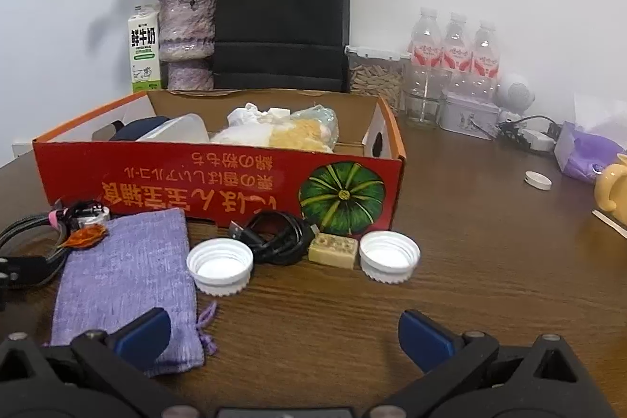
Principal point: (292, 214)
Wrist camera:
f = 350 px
### Suppose the camera sits at the origin with axes x forward, y left, z up. Where, in m, is the pouch?
(0.212, 0.106, -0.034)

